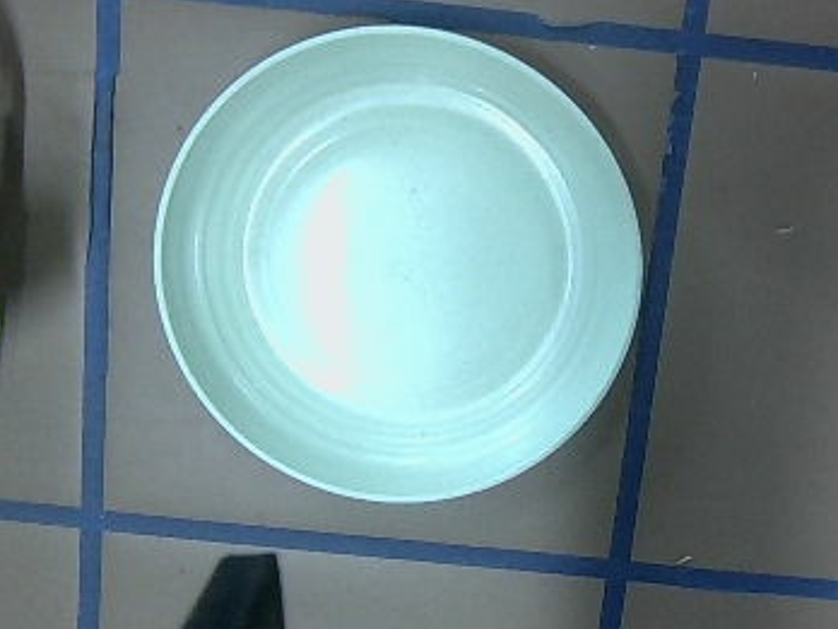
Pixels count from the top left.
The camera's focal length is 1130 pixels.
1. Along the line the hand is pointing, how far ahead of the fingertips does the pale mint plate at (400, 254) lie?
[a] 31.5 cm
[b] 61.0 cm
a
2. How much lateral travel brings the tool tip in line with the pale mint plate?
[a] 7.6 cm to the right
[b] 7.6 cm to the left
b
